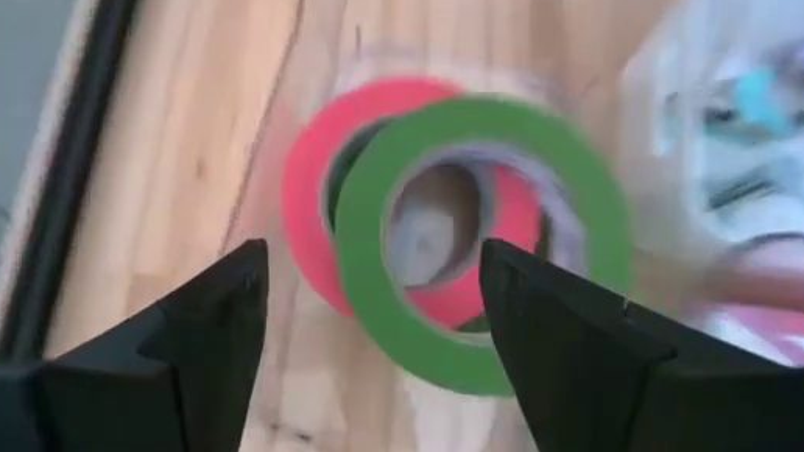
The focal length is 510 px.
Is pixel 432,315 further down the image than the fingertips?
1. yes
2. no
1.
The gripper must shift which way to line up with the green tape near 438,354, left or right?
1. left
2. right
2.
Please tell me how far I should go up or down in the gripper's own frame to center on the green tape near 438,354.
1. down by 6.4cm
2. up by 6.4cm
1.
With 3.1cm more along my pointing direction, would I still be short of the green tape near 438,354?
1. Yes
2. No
1.
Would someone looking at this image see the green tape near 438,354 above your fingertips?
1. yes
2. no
2.
